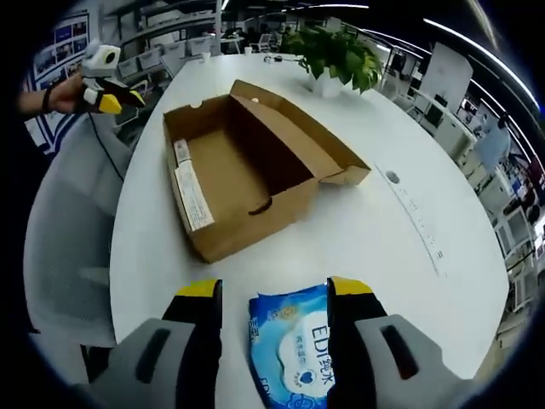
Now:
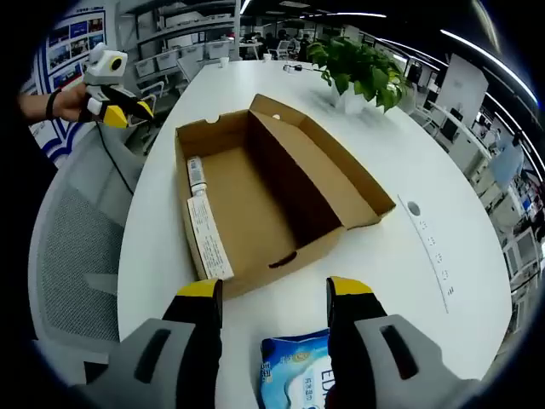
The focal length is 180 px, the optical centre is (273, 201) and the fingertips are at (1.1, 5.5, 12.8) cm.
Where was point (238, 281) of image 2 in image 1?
[220, 235]
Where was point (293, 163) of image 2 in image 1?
[271, 134]
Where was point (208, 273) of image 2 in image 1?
[192, 226]
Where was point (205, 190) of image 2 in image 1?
[191, 164]
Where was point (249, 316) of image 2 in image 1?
[235, 276]
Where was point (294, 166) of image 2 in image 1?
[272, 136]
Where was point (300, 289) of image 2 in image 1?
[283, 247]
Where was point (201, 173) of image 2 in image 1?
[186, 152]
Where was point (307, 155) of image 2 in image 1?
[283, 129]
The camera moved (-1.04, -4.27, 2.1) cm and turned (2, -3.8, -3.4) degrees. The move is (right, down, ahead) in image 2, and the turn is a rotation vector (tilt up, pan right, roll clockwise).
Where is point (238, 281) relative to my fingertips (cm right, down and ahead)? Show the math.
Same point in image 1: (220, 235)
Lens distortion: too large to triangulate
Depth by eye ≈ 14.7 cm
Right of the camera ≈ -3.2 cm
Down from the camera ≈ 7.2 cm
From the fingertips = (right, down, depth) − fingertips = (-3.2, 7.2, 14.7) − (1.1, 5.5, 12.8) = (-4.3, 1.7, 1.9) cm
If I closed now, would that point be between the fingertips? no
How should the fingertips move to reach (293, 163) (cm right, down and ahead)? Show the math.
Same point in image 1: (271, 134)
Lens distortion: too large to triangulate
Depth by eye ≈ 24.0 cm
Right of the camera = (x − centre x) × depth / focal length = (293 − 273) × 24.0 / 180 = 2.7 cm
Down from the camera = (y − centre y) × depth / focal length = (163 − 201) × 24.0 / 180 = -5.1 cm
From the fingertips = (right, down, depth) − fingertips = (2.7, -5.1, 24.0) − (1.1, 5.5, 12.8) = (1.6, -10.6, 11.2) cm
If I closed now, would that point be between the fingertips? no
